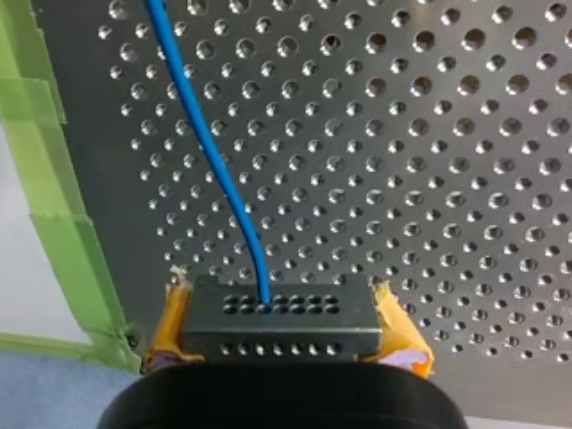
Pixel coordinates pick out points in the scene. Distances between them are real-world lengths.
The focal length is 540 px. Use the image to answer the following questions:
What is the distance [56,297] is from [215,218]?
163mm

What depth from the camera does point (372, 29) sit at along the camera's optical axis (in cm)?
23.8

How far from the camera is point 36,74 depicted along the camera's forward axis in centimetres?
28.5

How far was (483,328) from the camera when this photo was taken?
32.4 cm

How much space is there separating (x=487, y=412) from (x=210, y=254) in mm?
217

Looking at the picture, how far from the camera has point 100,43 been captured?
26.7 cm

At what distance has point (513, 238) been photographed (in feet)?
0.933

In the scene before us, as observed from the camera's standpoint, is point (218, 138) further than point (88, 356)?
No

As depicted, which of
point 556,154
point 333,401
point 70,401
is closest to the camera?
point 333,401

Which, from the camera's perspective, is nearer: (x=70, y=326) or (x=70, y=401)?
(x=70, y=326)

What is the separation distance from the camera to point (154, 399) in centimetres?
7.8

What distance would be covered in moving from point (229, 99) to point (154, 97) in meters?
0.040

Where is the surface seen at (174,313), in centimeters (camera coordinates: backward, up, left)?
(-12.0, -2.2, 2.5)

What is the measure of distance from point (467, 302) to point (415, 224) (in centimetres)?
6.3

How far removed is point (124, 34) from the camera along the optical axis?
0.860ft

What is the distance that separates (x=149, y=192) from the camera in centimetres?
31.6

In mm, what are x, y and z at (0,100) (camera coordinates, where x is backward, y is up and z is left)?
(-300, 63, 159)
